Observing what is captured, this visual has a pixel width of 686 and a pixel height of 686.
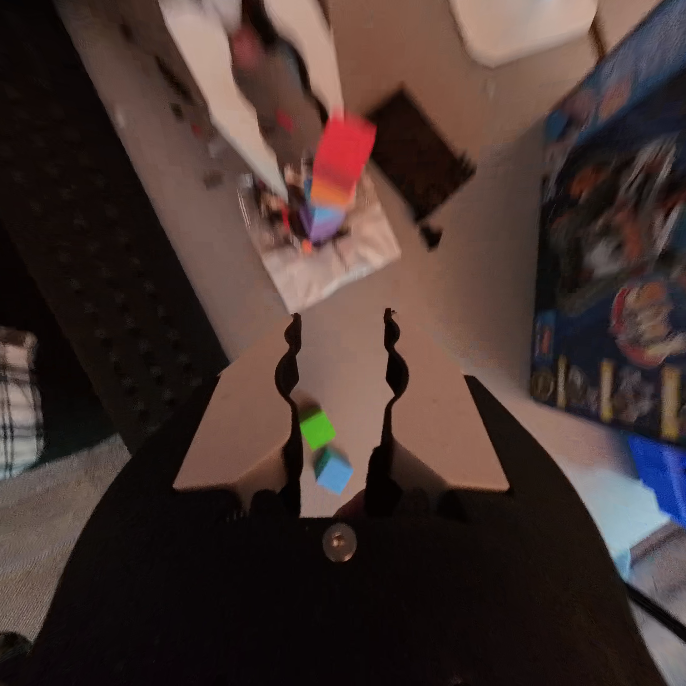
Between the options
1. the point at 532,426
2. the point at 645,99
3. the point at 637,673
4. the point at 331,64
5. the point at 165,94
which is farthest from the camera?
the point at 532,426

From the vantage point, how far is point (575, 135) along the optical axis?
273 millimetres

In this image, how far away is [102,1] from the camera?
0.24 m

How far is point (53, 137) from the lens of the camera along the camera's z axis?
0.712ft

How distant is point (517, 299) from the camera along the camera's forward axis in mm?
314

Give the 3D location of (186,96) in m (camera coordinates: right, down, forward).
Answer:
(-0.135, -0.213, 0.249)

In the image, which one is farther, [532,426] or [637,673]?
[532,426]

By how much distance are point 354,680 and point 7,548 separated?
55.47 inches

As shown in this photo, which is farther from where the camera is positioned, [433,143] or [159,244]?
[433,143]

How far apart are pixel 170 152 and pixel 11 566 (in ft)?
4.36

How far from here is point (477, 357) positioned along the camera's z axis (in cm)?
30.7

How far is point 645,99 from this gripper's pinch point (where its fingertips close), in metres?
0.29

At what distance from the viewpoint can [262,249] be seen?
263 mm

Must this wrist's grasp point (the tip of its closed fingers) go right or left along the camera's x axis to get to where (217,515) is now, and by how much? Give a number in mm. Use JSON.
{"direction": "left", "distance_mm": 25}

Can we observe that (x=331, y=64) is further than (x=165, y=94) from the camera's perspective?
No

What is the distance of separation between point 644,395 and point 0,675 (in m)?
0.44

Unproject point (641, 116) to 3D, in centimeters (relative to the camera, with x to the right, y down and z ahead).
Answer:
(22.4, -17.1, 21.7)

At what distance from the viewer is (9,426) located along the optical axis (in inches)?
12.66

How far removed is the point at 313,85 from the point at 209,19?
0.06 metres

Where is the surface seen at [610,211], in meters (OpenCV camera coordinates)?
(0.219, -0.108, 0.236)

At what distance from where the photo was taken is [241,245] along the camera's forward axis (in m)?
0.26

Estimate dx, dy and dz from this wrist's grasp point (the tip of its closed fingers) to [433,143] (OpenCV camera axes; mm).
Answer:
(83, -171, 114)

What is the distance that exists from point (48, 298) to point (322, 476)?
0.26m

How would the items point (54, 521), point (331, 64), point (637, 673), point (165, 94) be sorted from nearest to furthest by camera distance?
1. point (637, 673)
2. point (331, 64)
3. point (165, 94)
4. point (54, 521)

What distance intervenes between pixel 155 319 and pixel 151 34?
0.17 m

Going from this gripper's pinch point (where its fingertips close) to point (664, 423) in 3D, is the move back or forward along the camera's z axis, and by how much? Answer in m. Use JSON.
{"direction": "forward", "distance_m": 0.041}

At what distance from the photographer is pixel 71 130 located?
0.719ft
